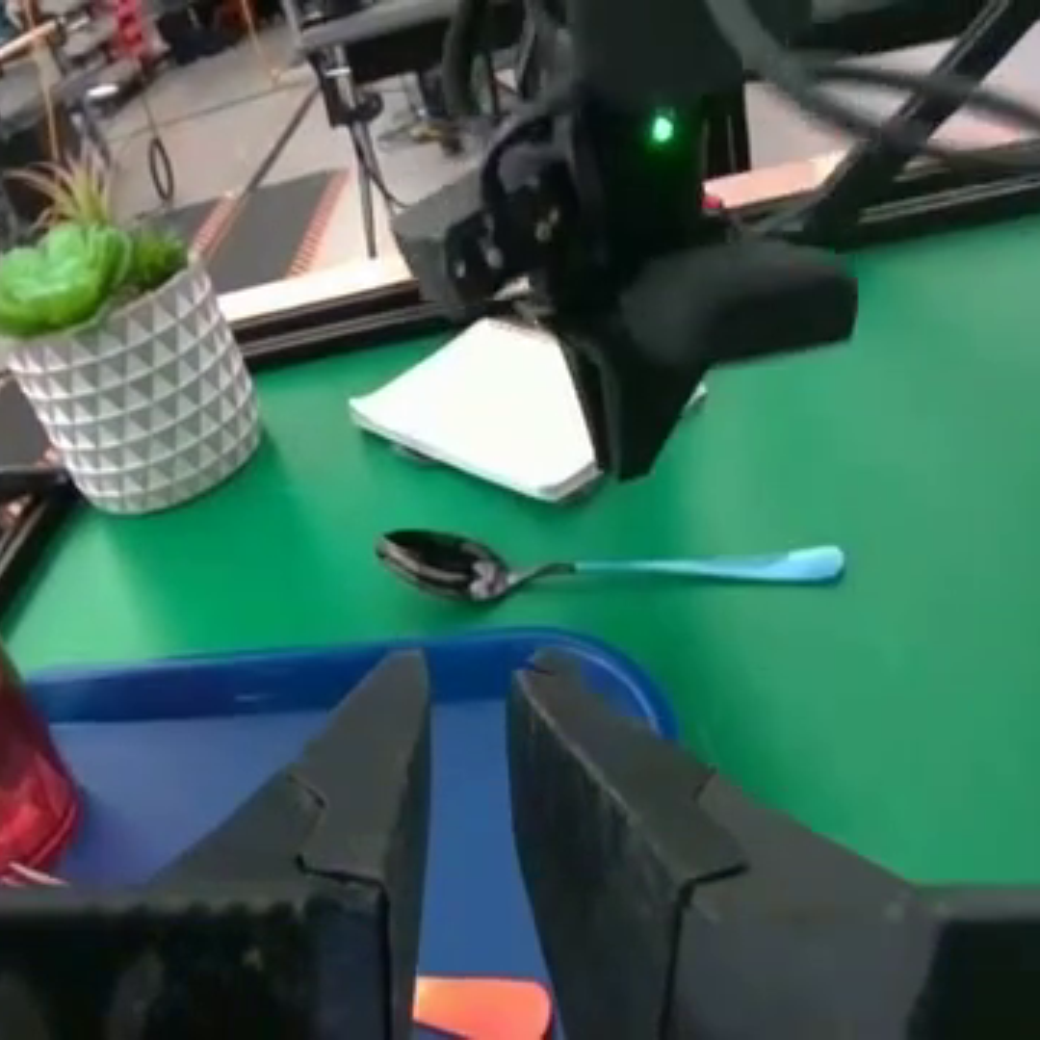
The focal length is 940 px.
> Which side of the image centre has room free of the dark-blue tray seen at (x=177, y=732), right or left?
Right.
> Which half of the frame is the worse place to drop a tool that must not touch the part of the dark-blue tray seen at (x=177, y=732), left or right?
Left.
